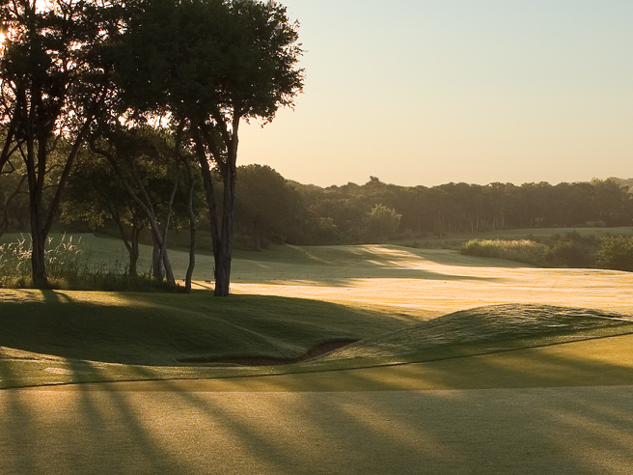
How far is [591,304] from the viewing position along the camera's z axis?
36917 mm

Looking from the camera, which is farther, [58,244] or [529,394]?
[58,244]

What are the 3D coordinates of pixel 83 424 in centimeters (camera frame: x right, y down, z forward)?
(-220, 177, 972)

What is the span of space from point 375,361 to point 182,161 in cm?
2326

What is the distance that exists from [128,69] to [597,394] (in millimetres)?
24264

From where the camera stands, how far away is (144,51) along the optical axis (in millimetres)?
32678

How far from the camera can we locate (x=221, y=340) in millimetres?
25254

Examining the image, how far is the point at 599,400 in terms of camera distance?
1111cm

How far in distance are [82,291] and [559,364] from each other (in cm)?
2188

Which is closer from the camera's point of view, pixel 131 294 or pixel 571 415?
pixel 571 415

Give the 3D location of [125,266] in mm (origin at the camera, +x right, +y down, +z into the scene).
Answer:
(-10703, 1648, 57536)

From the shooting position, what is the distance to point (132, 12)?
34.5 metres

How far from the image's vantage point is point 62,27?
33.4 m

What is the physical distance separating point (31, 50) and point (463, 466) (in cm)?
2763

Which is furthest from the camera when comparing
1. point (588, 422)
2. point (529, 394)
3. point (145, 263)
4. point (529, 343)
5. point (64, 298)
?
point (145, 263)

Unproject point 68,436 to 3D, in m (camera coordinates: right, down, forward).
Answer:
(-2.19, 1.77, 9.11)

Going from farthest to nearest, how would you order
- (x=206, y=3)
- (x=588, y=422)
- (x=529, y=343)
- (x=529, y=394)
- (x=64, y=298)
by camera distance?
(x=206, y=3), (x=64, y=298), (x=529, y=343), (x=529, y=394), (x=588, y=422)

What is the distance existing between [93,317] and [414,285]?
1298 inches

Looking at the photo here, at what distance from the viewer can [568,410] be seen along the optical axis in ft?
34.2

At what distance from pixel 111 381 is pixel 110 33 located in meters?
23.0

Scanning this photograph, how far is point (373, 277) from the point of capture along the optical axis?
65515 mm

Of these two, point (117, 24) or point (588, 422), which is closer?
point (588, 422)

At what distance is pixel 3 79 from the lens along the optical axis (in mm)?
33242
